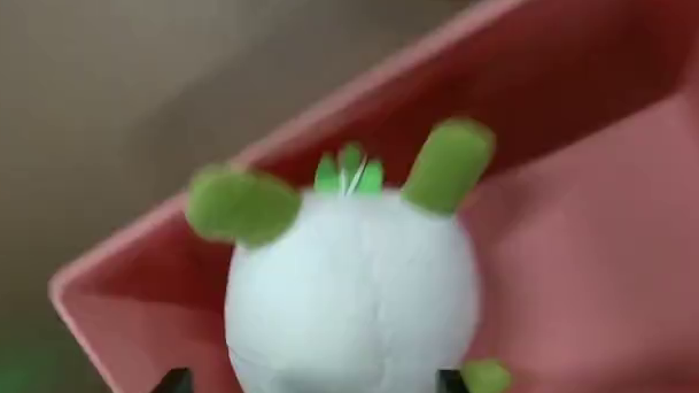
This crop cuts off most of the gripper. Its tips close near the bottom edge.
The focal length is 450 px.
Horizontally, the box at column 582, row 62 is offset from the gripper to the right.
Counting only the direction the gripper points, the box is ahead of the jaw tips by 9 cm.
To bring the jaws onto the box vertically in the wrist view, the gripper should travel 13 cm up.
